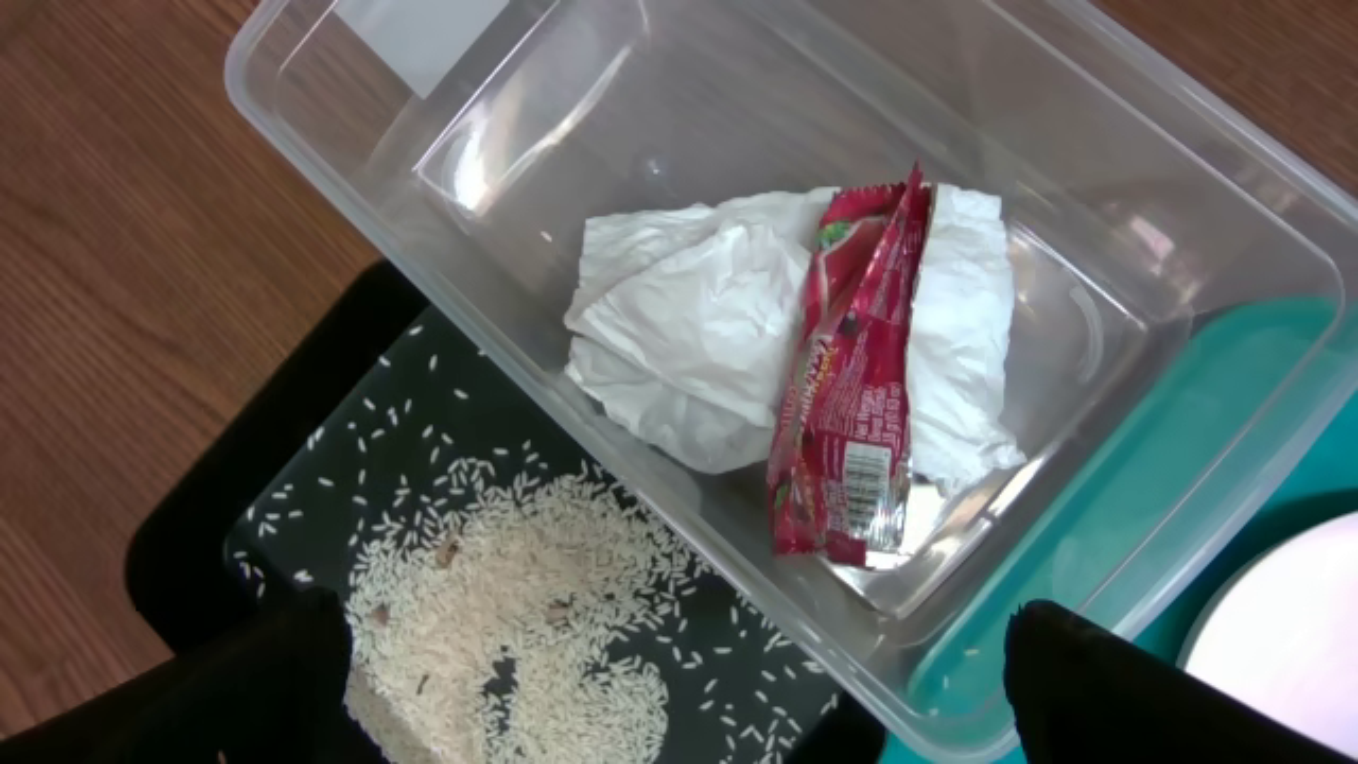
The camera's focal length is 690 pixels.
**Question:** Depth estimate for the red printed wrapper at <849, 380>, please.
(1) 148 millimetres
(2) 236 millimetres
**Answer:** (2)

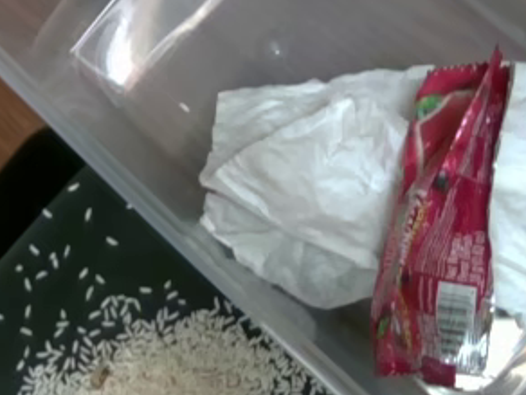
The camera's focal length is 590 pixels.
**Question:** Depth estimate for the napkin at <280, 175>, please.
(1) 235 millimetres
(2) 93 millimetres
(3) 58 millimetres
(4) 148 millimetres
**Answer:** (1)

